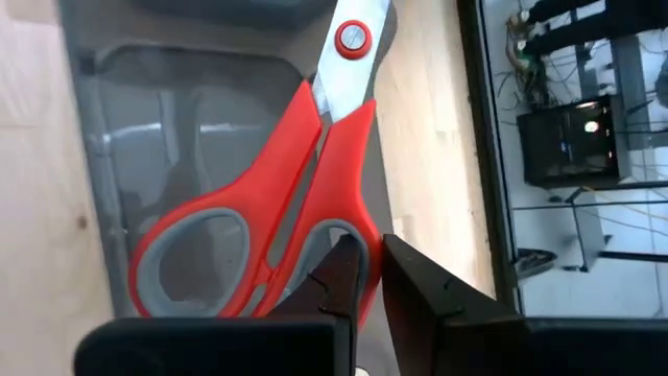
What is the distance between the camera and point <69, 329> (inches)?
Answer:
About 6 inches from the camera.
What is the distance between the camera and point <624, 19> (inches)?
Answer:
About 63 inches from the camera.
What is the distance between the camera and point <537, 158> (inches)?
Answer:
About 66 inches from the camera.
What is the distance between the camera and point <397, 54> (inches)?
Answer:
About 12 inches from the camera.
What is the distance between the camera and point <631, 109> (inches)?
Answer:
About 62 inches from the camera.
